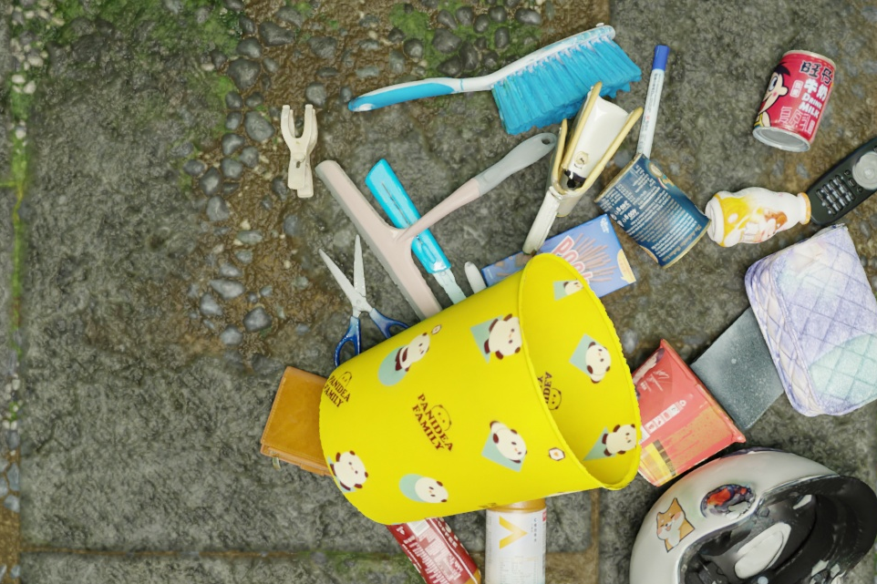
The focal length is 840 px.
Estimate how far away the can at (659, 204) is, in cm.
92.4
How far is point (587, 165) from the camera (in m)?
0.849
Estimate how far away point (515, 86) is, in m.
0.905
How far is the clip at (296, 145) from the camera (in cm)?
93.9
